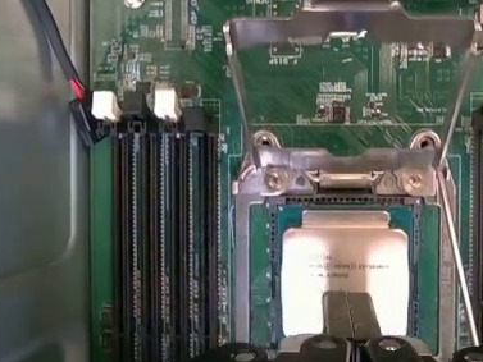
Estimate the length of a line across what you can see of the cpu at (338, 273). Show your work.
True span ≈ 4.3 cm
Endpoints: (281, 273), (409, 273)
Apparent span = 409 - 281 = 128 px
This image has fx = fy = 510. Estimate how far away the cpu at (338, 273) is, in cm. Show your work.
Distance = focal length · true span / apparent span = 510 · 4.3 / 128 = 17.1 cm
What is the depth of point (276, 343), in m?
0.175
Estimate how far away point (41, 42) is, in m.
0.154
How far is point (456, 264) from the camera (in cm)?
16.1
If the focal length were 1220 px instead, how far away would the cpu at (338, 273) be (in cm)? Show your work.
Distance = focal length · true span / apparent span = 1220 · 4.3 / 128 = 41.0 cm
